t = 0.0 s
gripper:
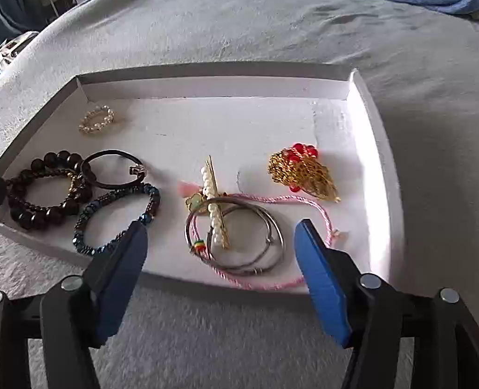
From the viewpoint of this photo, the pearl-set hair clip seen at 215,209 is 17 cm away.
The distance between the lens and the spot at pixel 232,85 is 25 cm.
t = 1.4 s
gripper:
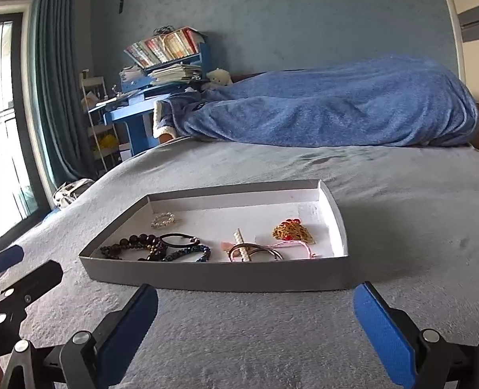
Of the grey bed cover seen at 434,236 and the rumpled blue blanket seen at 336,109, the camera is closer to the grey bed cover.
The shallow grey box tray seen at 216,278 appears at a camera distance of 20 cm.
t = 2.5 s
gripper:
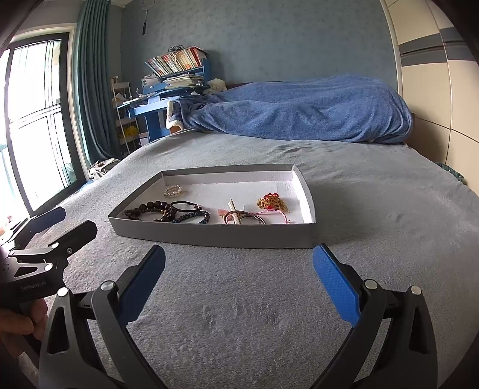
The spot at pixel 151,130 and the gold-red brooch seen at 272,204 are 189 cm apart.
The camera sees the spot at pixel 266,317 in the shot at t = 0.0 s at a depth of 14 cm.
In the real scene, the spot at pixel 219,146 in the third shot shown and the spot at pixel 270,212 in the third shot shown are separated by 51 cm, point to point.
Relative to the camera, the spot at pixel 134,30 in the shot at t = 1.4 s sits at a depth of 166 cm.
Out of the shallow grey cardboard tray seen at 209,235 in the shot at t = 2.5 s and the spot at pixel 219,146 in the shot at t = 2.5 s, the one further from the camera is the spot at pixel 219,146 in the shot at t = 2.5 s.
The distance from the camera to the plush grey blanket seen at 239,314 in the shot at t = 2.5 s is 14 cm.
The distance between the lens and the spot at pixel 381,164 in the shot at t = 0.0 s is 16 cm.
